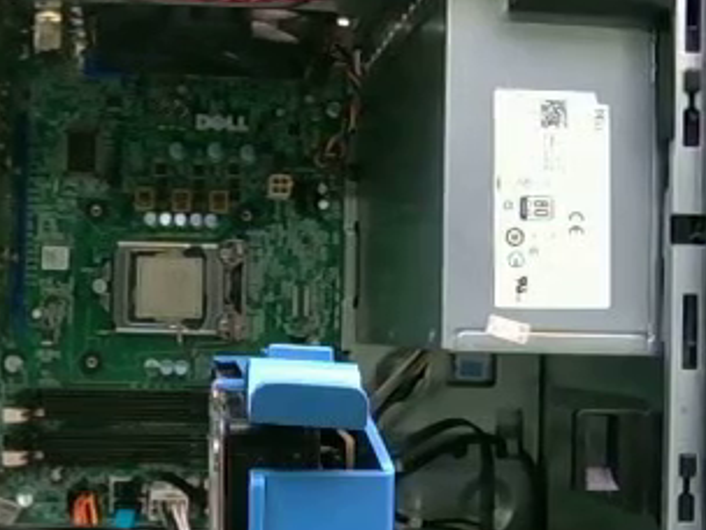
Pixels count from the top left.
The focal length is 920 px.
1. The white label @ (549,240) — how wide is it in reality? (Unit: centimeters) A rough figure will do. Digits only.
4
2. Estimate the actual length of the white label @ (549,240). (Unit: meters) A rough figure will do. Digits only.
0.08
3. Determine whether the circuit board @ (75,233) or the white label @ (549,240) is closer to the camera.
white label
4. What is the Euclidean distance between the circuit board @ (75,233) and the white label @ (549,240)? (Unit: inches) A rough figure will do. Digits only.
9
